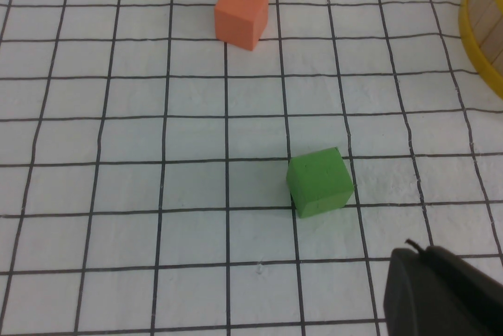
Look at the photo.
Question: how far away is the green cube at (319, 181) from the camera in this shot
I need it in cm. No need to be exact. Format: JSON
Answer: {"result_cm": 28}

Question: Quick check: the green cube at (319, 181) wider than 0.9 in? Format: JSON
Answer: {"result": true}

